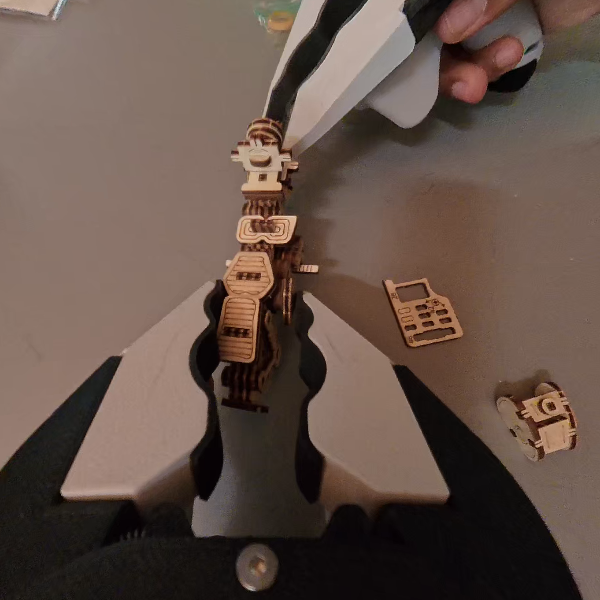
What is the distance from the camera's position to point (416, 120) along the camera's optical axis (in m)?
0.183

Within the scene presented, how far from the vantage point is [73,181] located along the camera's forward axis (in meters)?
0.202

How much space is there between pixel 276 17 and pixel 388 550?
13.04 inches

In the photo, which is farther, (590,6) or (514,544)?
(590,6)

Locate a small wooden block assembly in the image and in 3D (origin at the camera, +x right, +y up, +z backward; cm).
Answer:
(538, 419), at (9.5, -5.0, -15.4)

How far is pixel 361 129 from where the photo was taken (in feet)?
0.782

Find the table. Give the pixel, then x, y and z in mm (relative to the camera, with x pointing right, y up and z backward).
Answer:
(69, 176), at (-139, 73, -203)

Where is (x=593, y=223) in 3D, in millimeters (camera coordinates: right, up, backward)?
(160, 41, -221)

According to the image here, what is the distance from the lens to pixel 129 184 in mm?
205

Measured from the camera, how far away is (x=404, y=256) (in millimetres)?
201

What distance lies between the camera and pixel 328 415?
0.079 meters

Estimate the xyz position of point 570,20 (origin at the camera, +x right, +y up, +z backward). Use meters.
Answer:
(0.130, 0.136, -0.202)

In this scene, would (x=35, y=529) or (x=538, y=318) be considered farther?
(x=538, y=318)

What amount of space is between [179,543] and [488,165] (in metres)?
0.253

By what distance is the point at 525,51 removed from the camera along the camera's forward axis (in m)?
0.208

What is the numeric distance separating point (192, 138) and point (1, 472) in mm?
212

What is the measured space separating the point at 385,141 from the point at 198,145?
11.6 centimetres

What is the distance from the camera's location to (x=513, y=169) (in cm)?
23.3
